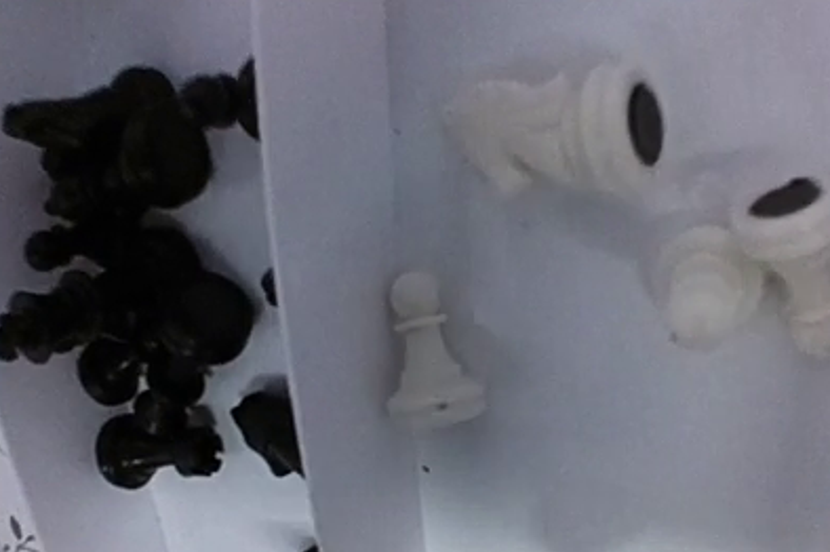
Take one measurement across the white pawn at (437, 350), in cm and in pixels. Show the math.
True size ≈ 2.4 cm
Edge pixels: (437, 281), (437, 426)
Size in pixels = 426 − 281 = 145 px
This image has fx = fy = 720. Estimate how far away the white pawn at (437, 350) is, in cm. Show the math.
Depth = focal length × true size ÷ size in pixels = 720 × 2.4 ÷ 145 = 11.9 cm
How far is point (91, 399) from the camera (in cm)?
14.1
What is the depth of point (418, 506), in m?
0.131
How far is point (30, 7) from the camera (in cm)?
11.4
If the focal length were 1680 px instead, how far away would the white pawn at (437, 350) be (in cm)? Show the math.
Depth = focal length × true size ÷ size in pixels = 1680 × 2.4 ÷ 145 = 27.8 cm
